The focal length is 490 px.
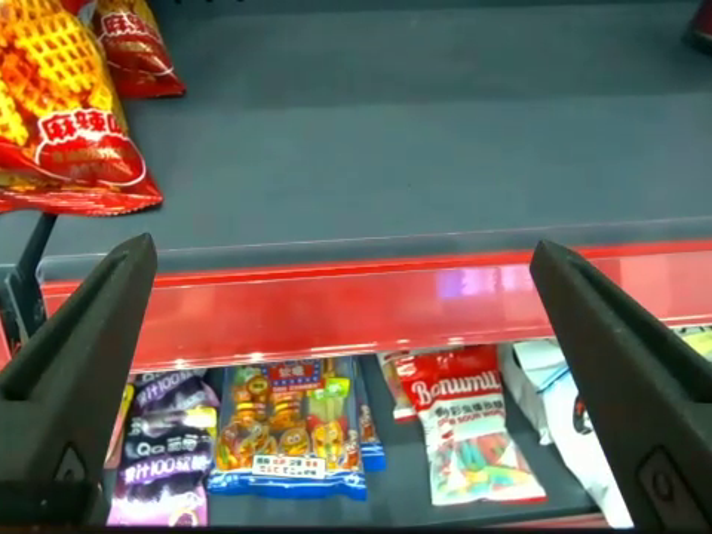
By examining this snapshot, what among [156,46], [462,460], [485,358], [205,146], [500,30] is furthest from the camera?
[485,358]

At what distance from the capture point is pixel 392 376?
1.966 feet

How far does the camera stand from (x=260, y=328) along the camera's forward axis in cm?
19.9

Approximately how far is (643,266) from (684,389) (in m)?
0.15

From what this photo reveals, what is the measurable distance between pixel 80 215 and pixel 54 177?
0.76 inches

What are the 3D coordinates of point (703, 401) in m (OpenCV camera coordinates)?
(0.056, 0.022, 0.084)

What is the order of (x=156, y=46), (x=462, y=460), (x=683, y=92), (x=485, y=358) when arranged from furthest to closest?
1. (x=485, y=358)
2. (x=462, y=460)
3. (x=683, y=92)
4. (x=156, y=46)

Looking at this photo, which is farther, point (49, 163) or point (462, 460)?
point (462, 460)

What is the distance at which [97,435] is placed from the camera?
83mm

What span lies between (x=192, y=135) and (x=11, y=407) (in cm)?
21.6

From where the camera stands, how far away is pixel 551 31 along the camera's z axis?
0.40m

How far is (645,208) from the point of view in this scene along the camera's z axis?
231 millimetres

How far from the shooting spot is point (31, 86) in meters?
0.18

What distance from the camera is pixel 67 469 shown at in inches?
2.78

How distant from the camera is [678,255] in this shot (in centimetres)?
21.9

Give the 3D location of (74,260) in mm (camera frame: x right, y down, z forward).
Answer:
(-113, -3, 186)

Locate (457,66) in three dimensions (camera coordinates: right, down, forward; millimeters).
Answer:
(69, -138, 345)

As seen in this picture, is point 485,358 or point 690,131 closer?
point 690,131

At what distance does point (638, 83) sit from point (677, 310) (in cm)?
18.1

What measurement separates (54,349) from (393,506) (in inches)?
19.63

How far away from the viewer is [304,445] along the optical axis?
0.51 meters

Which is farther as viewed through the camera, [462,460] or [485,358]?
[485,358]

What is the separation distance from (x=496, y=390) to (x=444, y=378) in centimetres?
6.1
